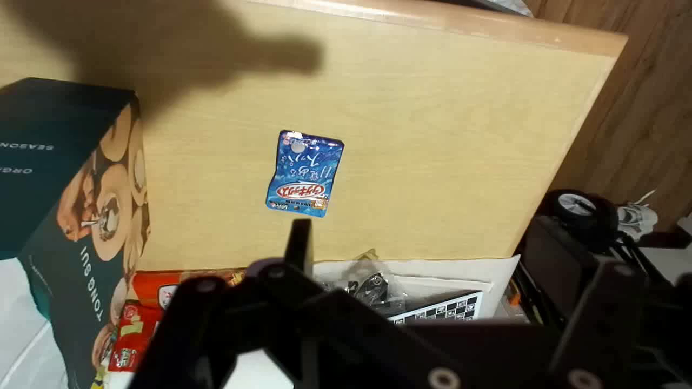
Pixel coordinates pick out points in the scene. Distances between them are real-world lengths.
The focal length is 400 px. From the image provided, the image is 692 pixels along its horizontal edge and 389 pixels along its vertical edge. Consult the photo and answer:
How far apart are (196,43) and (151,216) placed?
25.2 cm

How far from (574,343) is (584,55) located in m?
0.530

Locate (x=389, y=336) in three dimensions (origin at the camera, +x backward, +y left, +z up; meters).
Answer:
(-0.083, -0.009, -0.029)

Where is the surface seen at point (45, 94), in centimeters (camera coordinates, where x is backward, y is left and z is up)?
(-40.0, 30.4, 10.2)

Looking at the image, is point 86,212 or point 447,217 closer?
point 86,212

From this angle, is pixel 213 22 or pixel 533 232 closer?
pixel 533 232

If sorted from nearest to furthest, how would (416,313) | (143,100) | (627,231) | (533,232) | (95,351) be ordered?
(533,232)
(95,351)
(143,100)
(416,313)
(627,231)

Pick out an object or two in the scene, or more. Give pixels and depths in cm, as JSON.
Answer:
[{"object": "checkered panel", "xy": [448, 308], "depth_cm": 72.6}, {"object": "red snack packets", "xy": [134, 330], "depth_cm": 60.0}, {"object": "blue packet", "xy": [305, 173], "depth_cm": 52.6}, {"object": "table", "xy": [443, 145], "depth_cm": 54.3}]

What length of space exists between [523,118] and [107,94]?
0.507 metres

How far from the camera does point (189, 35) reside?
420 millimetres

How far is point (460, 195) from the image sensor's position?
1.968 feet

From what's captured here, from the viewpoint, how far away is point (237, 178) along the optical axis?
1.742 ft

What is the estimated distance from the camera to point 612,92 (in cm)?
157.4

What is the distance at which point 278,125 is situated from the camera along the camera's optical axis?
1.617ft

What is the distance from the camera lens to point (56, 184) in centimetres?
29.8

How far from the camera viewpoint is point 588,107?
0.541m

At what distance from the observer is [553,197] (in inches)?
66.71

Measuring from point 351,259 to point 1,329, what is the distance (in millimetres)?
459
